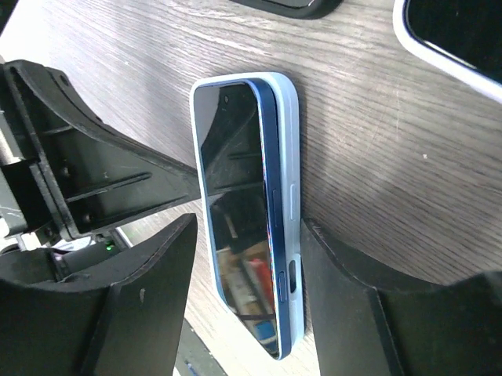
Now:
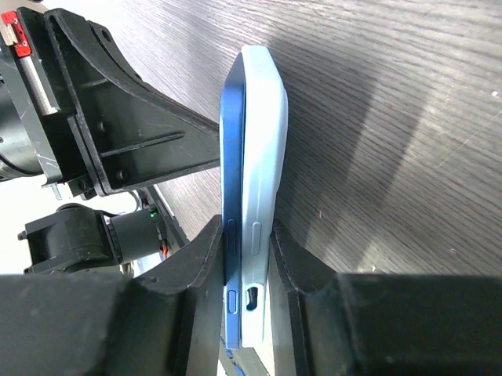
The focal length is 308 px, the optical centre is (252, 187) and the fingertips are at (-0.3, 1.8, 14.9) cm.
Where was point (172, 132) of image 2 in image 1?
[139, 173]
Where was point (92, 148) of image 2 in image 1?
[58, 194]
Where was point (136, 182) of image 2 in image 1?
[104, 224]
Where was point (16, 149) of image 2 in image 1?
out of view
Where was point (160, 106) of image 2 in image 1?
[126, 149]
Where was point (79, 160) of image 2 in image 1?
[43, 207]
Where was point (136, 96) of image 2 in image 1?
[103, 141]
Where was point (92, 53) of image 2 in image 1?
[55, 101]
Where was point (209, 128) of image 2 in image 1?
[175, 168]
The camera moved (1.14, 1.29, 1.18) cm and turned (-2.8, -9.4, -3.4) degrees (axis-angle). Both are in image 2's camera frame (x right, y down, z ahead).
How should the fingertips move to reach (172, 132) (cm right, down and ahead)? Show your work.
In image 1: (139, 173)
Lens distortion: small
Corrected for the turn = (139, 173) rotated by (2.8, 9.4, 3.4) degrees = (195, 154)
Disparity in x = 195 − 172 = 23 px
Pixels from centre = 195 − 252 = -57 px
Depth = (focal length × move right − pixels from centre × move ahead) / disparity = (308 × 1.14 − (-57) × 1.18) / 23 = (351.12 − (-67.26)) / 23 = 418.38 / 23 = 18.2 cm
Right of the camera = (x − centre x) × depth / focal length = (172 − 252) × 18.2 / 308 = -4.7 cm
Down from the camera = (y − centre y) × depth / focal length = (132 − 187) × 18.2 / 308 = -3.2 cm
Offset = (right, down, depth) − fingertips = (-4.7, -3.2, 18.2) − (-0.3, 1.8, 14.9) = (-4.4, -5.0, 3.3) cm
Between the fingers? no
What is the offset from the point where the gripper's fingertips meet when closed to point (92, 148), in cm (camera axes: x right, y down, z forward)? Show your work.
In image 1: (58, 194)
Lens distortion: small
Corrected for the turn = (58, 194) rotated by (2.8, 9.4, 3.4) degrees = (123, 170)
Disparity in x = 123 − 92 = 31 px
Pixels from centre = 123 − 252 = -129 px
Depth = (focal length × move right − pixels from centre × move ahead) / disparity = (308 × 1.14 − (-129) × 1.18) / 31 = (351.12 − (-152.22)) / 31 = 503.34 / 31 = 16.2 cm
Right of the camera = (x − centre x) × depth / focal length = (92 − 252) × 16.2 / 308 = -8.4 cm
Down from the camera = (y − centre y) × depth / focal length = (148 − 187) × 16.2 / 308 = -2.1 cm
Offset = (right, down, depth) − fingertips = (-8.4, -2.1, 16.2) − (-0.3, 1.8, 14.9) = (-8.1, -3.9, 1.3) cm
Between the fingers? no
